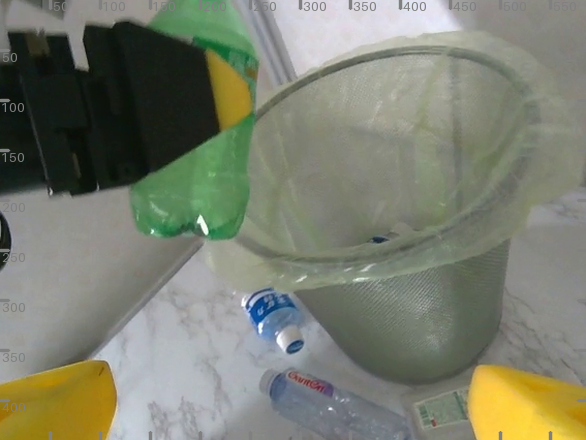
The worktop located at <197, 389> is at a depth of 0.558 m.
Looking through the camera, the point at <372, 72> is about 0.425 m away.
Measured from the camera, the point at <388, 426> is 0.404 m away.
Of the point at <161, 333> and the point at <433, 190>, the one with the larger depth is the point at <161, 333>.
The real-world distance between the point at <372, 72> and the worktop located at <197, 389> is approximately 0.465 m.
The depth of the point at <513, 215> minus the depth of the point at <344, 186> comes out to -0.249 m.
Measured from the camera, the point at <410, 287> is 0.290 m away.
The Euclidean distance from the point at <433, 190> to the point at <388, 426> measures 0.275 m.
